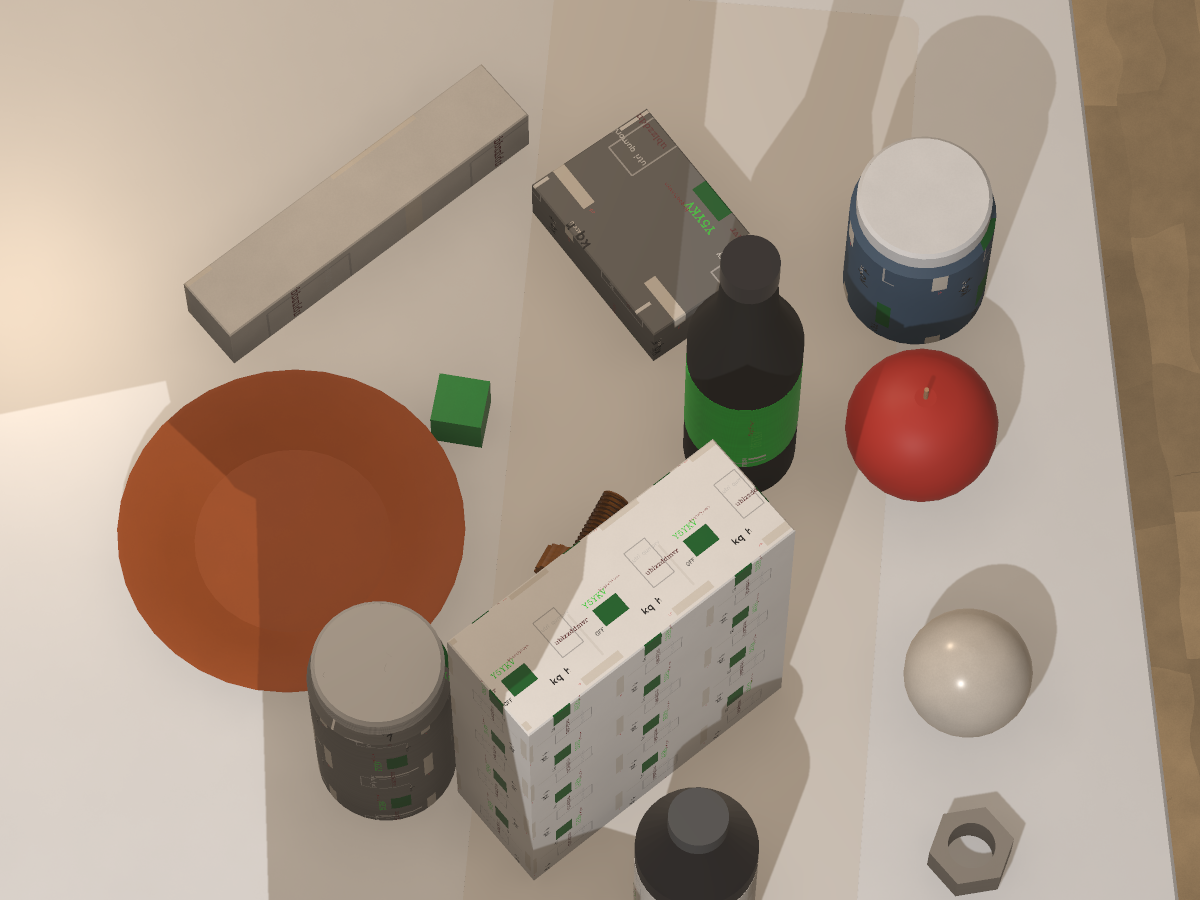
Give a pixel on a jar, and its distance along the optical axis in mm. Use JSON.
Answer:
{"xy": [919, 240], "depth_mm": 2786}

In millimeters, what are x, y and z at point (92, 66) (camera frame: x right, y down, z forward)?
(-279, -211, 2948)

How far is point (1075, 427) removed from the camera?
286.5cm

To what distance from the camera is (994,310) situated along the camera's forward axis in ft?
9.487

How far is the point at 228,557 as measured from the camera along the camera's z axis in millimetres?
2832

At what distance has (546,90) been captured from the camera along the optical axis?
2943 millimetres

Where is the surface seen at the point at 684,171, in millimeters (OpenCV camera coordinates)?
(45, -150, 2884)

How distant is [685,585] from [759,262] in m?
0.172

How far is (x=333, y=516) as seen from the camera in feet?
9.320

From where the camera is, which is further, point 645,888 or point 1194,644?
point 1194,644

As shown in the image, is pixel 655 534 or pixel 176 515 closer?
pixel 655 534

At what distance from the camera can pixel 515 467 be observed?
2.856 metres

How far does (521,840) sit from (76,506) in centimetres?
31.5

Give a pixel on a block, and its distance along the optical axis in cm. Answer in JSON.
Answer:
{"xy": [460, 410], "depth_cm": 283.9}

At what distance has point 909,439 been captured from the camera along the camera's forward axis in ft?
9.146

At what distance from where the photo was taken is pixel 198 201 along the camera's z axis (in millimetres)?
2917

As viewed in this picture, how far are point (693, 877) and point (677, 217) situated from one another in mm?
407

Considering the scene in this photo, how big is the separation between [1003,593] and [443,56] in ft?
1.429
